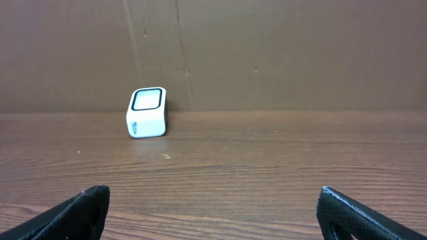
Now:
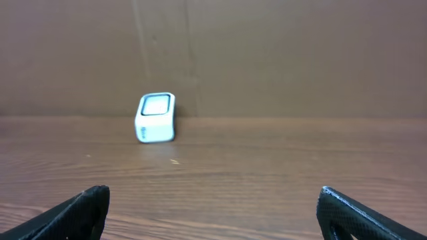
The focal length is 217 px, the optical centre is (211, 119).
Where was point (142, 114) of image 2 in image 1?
[133, 109]
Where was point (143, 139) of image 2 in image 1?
[135, 134]
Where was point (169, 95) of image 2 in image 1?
[160, 89]
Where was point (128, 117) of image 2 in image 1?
[119, 112]
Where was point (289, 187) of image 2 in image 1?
[281, 179]
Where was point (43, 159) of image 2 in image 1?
[31, 157]
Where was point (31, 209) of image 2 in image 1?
[20, 207]
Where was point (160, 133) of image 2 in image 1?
[152, 128]
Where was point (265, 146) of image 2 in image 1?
[257, 138]
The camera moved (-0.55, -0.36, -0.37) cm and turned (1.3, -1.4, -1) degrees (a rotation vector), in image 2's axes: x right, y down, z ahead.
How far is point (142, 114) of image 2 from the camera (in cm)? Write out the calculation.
In image 1: (133, 109)
Lens distortion: small
Without the rotation = (133, 109) rotated by (-1.3, 1.4, 1) degrees = (139, 113)
Parallax in x = 139 − 142 = -3 px, too small to triangulate
Estimated depth ≈ 53.6 cm
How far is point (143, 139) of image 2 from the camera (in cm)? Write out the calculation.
In image 1: (135, 134)
Lens distortion: small
Without the rotation = (135, 134) rotated by (-1.3, 1.4, 1) degrees = (140, 138)
Parallax in x = 140 − 143 = -3 px, too small to triangulate
Estimated depth ≈ 53.2 cm
